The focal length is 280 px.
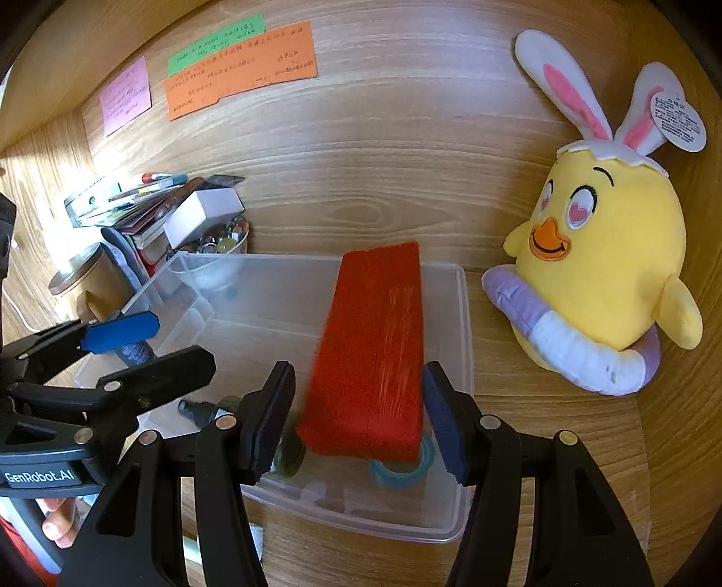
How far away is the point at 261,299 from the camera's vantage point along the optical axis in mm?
240

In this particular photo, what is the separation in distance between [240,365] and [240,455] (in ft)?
0.56

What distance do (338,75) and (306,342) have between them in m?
0.25

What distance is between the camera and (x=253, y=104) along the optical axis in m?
0.22

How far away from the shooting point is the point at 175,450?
0.200ft

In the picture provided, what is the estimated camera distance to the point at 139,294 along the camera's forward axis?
187 mm

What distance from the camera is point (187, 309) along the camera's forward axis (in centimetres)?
25.1

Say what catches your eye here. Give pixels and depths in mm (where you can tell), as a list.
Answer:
- red box (375, 348): 129 mm
- yellow chick plush (605, 267)
- clear plastic bin (456, 533)
- blue tape ring (400, 470)

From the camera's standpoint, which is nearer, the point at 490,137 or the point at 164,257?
the point at 490,137

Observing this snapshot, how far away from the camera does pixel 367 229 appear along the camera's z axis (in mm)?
295

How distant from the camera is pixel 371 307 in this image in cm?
15.0

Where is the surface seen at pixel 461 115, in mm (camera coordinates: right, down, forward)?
(92, -162, 194)

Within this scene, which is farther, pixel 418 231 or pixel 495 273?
pixel 418 231

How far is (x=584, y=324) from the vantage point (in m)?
0.12

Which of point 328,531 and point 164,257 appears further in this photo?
point 164,257

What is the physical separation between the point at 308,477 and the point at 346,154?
27.4 centimetres

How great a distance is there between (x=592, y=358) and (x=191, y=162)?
0.43m

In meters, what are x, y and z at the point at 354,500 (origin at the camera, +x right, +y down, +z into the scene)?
(-0.001, 0.123, 0.138)
